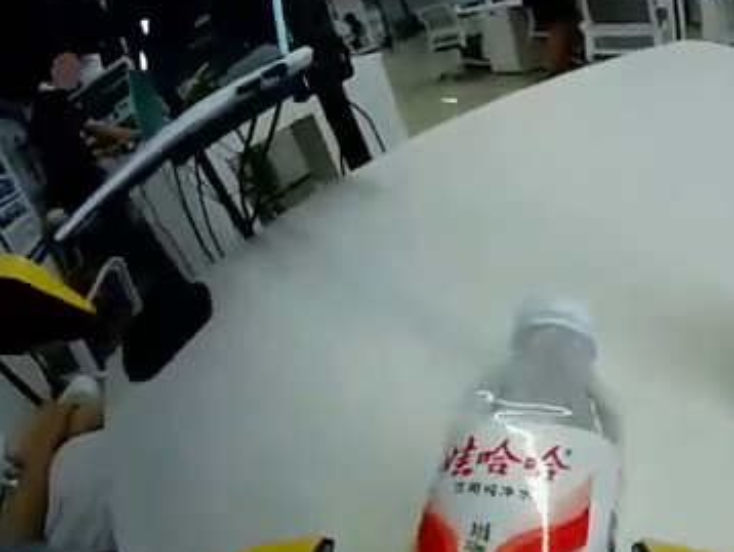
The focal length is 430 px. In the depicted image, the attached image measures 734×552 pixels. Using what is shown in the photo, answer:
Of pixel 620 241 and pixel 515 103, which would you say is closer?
pixel 620 241

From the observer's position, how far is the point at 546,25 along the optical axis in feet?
9.16

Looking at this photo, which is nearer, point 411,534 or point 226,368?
point 411,534

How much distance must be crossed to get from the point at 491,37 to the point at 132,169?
4.28m

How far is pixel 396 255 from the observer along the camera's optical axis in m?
0.30

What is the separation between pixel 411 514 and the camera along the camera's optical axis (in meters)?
0.15

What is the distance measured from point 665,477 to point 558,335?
0.220ft

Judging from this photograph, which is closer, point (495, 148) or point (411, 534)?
point (411, 534)

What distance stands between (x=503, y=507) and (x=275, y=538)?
0.12 meters

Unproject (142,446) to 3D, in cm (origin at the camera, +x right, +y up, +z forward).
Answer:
(-16.4, -10.6, 25.7)

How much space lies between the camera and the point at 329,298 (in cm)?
29.0

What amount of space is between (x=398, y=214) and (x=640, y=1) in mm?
2581

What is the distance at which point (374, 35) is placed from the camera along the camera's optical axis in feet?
16.53

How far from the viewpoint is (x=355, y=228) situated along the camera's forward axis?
35.8 centimetres

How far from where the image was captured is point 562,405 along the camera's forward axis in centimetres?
10.7

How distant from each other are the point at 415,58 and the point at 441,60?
360 mm

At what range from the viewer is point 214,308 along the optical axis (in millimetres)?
355

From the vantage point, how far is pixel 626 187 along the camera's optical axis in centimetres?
26.7

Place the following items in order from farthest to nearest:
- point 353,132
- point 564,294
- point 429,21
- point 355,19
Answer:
point 355,19 → point 429,21 → point 353,132 → point 564,294

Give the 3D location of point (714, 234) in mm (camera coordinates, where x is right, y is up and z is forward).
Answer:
(201, 35, 196)

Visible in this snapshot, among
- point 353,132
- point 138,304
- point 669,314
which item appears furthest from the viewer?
point 138,304

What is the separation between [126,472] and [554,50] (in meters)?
3.60

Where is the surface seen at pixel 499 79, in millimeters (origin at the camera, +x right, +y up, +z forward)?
(1121, 1919, 3684)
